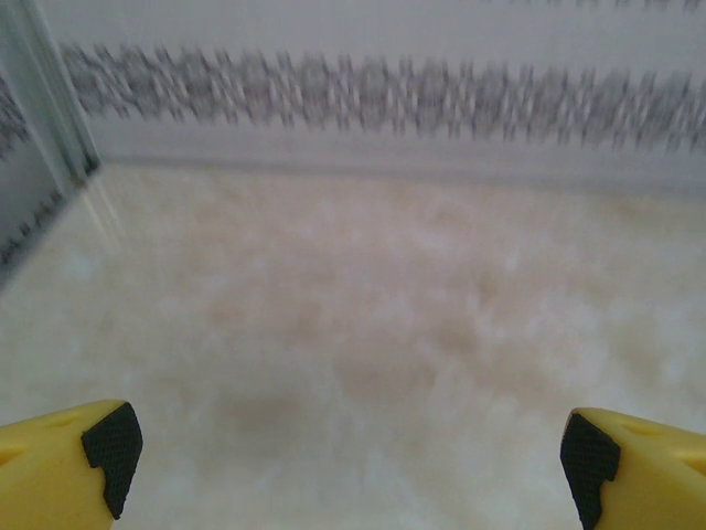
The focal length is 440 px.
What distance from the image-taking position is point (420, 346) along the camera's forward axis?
314mm

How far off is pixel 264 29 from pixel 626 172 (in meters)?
0.415

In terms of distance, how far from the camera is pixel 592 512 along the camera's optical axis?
0.275ft

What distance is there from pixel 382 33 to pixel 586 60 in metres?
0.198

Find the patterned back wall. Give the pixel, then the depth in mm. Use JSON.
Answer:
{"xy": [386, 93], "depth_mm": 442}

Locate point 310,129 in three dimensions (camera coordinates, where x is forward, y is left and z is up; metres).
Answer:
(0.473, 0.038, 0.151)

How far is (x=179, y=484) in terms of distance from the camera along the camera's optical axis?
0.793 feet

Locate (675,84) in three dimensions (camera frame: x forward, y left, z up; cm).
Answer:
(42.5, -32.7, 18.2)

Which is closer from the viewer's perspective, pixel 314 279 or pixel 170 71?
pixel 314 279

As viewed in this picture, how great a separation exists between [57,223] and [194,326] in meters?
0.192

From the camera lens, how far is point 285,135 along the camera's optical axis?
477mm

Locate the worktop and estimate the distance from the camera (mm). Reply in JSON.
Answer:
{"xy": [364, 332], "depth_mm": 321}

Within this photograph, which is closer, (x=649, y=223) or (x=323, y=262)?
(x=323, y=262)

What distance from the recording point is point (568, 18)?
1.280 ft

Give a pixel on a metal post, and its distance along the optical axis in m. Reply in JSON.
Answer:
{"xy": [44, 99], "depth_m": 0.437}

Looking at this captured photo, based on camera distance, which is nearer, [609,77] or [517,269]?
[517,269]

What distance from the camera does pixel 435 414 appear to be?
277 millimetres

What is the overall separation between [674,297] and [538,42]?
259mm

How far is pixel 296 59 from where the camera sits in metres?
0.424

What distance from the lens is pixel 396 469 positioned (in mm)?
252
